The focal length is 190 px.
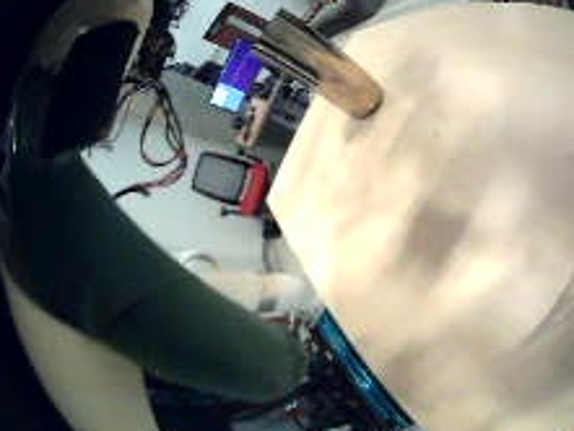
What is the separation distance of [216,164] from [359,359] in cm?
200.0

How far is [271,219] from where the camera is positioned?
2283 millimetres

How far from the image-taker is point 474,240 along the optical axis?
165 millimetres

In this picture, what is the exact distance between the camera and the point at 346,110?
38.4cm

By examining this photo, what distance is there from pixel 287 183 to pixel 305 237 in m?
0.241

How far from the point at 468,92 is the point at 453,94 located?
2.8cm

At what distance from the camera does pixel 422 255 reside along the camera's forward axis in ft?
0.748

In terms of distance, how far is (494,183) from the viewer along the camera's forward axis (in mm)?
147

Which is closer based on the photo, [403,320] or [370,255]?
[403,320]

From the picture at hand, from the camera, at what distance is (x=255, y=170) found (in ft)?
6.093

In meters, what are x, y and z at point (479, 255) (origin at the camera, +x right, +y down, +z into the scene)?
(0.224, 0.055, 0.156)

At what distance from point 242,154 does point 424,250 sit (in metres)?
1.875

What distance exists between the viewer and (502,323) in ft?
0.367

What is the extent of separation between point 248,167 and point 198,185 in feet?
1.723

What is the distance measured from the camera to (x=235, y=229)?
90.67 inches

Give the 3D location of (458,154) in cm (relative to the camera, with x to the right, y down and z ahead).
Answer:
(23.7, -8.8, 19.6)

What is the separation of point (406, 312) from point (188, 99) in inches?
113.14

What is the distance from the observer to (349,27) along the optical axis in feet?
6.628

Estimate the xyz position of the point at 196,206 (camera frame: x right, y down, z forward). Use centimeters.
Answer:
(-100.6, -8.9, 214.2)

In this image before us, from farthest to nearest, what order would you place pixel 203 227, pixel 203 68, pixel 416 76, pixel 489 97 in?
pixel 203 68 → pixel 203 227 → pixel 416 76 → pixel 489 97

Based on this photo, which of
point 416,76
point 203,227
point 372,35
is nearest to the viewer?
point 416,76

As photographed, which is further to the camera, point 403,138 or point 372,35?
point 372,35
